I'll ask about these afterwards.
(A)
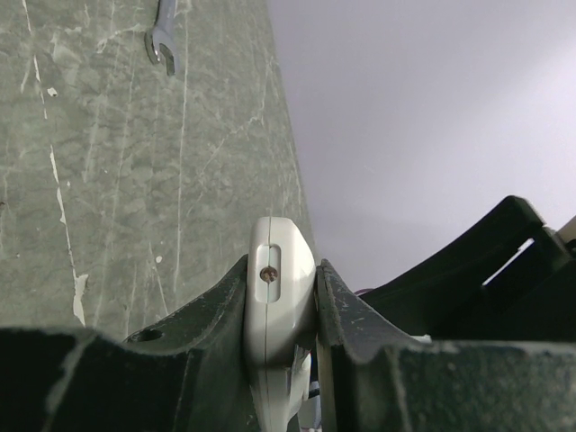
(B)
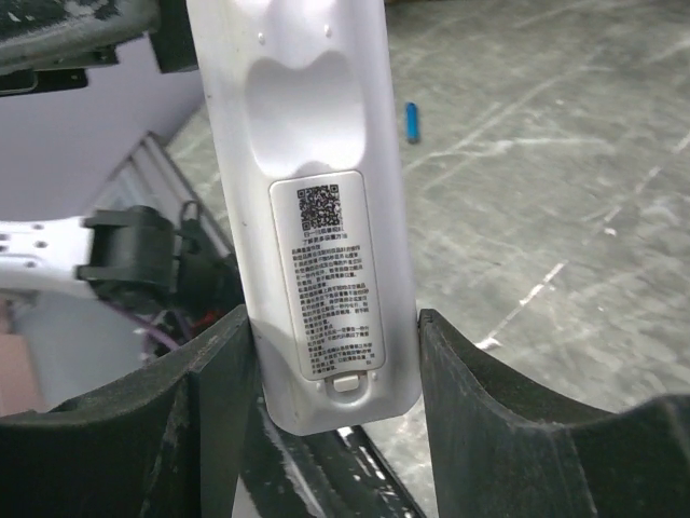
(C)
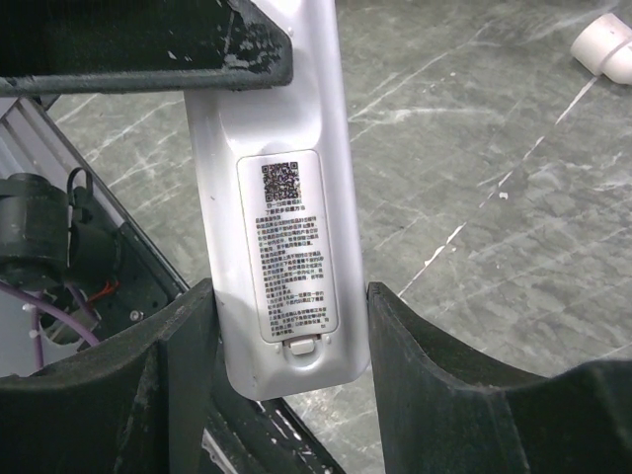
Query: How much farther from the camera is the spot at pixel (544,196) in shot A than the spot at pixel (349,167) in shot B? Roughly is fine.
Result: 0.60 meters.
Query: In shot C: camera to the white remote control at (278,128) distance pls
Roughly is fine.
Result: 0.12 meters.
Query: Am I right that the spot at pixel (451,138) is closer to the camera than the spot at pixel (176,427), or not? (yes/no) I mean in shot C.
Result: No.
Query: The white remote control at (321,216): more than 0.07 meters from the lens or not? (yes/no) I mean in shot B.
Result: Yes.
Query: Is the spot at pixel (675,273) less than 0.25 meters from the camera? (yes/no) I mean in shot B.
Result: No.
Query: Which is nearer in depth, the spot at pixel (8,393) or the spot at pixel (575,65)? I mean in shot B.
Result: The spot at pixel (575,65).
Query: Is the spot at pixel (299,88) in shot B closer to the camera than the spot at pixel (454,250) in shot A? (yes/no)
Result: Yes.
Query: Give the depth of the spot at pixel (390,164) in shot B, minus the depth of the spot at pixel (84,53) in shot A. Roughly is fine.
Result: -0.17 meters.
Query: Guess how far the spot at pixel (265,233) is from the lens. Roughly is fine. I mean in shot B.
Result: 0.12 meters.
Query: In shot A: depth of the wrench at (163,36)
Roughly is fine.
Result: 0.39 meters.
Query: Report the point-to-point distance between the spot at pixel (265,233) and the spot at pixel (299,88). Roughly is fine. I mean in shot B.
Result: 0.04 meters.
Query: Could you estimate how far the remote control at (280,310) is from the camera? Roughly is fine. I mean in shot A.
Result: 0.11 meters.
